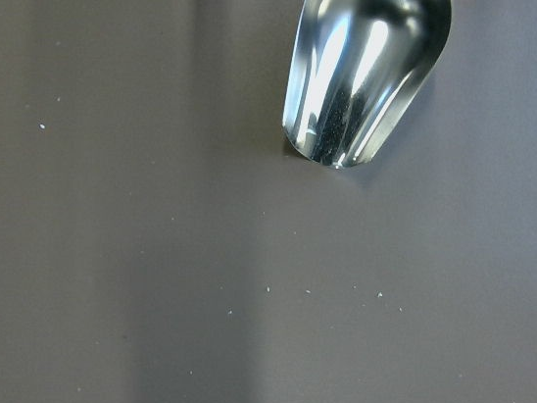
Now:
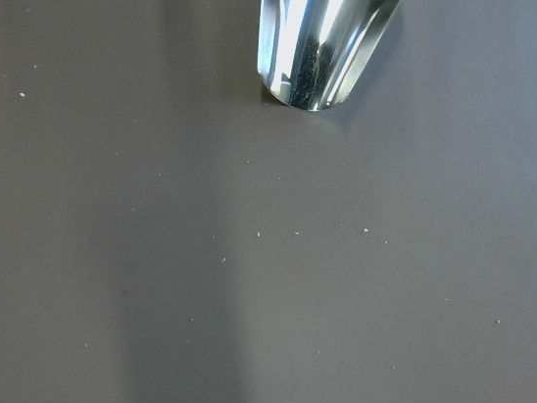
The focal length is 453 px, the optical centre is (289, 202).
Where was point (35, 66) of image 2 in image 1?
[58, 98]
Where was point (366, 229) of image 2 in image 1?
[380, 294]
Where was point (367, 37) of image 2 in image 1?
[398, 99]
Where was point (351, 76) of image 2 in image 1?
[378, 137]
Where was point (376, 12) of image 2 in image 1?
[409, 73]
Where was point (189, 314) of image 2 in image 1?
[189, 367]
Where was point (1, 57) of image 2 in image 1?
[25, 87]
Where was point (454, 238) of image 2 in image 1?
[472, 311]
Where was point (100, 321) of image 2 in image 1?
[96, 365]
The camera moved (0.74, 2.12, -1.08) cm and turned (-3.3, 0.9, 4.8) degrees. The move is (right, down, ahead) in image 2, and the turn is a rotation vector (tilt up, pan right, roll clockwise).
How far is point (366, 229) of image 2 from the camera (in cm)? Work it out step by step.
Same point in image 1: (380, 294)
Lens distortion: small
Corrected for the turn = (380, 294) rotated by (3.3, -0.9, -4.8) degrees = (378, 259)
Disparity in y = 259 − 229 = 30 px
Pixels from centre = 259 − 202 = 57 px
Depth = (focal length × move down − pixels from centre × move ahead) ÷ disparity = (453 × 2.12 − 57 × (-1.08)) ÷ 30 = (960.36 − (-61.56)) ÷ 30 = 1021.92 ÷ 30 = 34.1 cm
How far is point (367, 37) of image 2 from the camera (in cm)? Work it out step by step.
Same point in image 1: (398, 99)
Lens distortion: small
Corrected for the turn = (398, 99) rotated by (3.3, -0.9, -4.8) degrees = (382, 63)
Disparity in y = 63 − 37 = 26 px
Pixels from centre = 63 − 202 = -139 px
Depth = (focal length × move down − pixels from centre × move ahead) ÷ disparity = (453 × 2.12 − (-139) × (-1.08)) ÷ 26 = (960.36 − 150.12) ÷ 26 = 810.24 ÷ 26 = 31.2 cm
